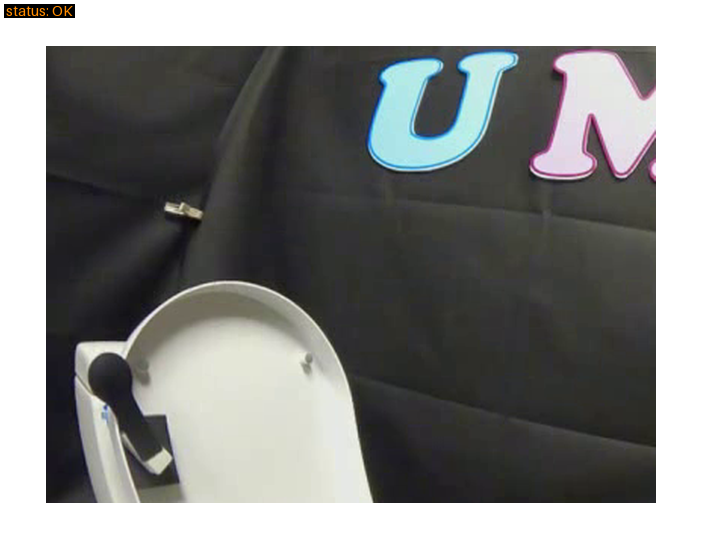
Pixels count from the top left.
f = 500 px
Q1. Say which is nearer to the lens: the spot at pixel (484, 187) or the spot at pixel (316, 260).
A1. The spot at pixel (484, 187).

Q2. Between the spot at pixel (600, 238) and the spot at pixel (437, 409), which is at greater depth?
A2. The spot at pixel (437, 409).

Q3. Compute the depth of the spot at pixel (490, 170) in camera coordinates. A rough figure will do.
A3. 89 cm.

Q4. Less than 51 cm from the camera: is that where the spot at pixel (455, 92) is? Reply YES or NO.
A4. NO.

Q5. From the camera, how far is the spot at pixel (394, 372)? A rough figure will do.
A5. 92 cm.

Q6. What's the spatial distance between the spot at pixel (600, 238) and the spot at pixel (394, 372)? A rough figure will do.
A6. 47 cm.

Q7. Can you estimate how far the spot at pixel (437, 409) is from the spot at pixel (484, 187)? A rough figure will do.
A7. 47 cm.

